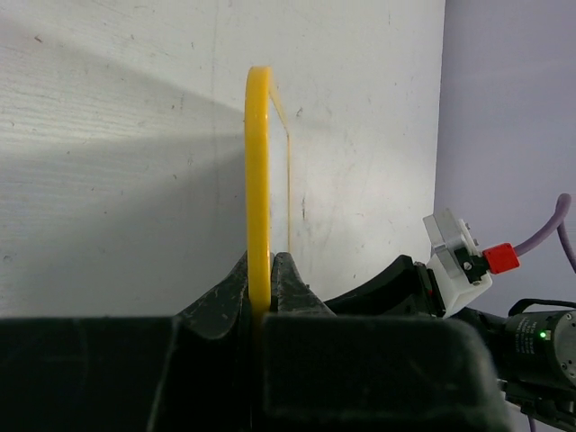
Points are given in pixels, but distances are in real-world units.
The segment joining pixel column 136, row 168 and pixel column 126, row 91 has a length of 2.2 in.
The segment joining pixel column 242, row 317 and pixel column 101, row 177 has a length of 8.1 in.
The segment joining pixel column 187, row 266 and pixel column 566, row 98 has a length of 30.8 in.
